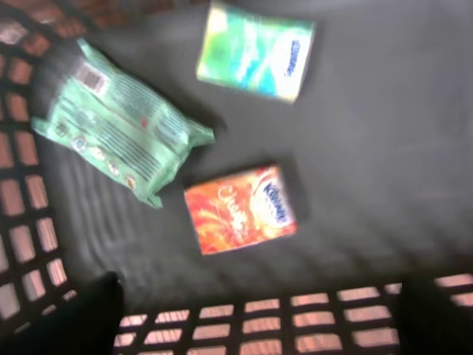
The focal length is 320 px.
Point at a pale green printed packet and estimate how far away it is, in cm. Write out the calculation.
Pixel: (111, 119)
Edge pixels: (94, 165), (148, 87)
Size in pixels = √((148 - 94)² + (165 - 87)²) = 95 px
True size ≈ 7.2 cm
Depth = focal length · true size / size in pixels = 320 · 7.2 / 95 = 24.3 cm
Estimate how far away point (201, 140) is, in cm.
23.8
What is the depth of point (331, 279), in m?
0.252
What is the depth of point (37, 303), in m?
0.234
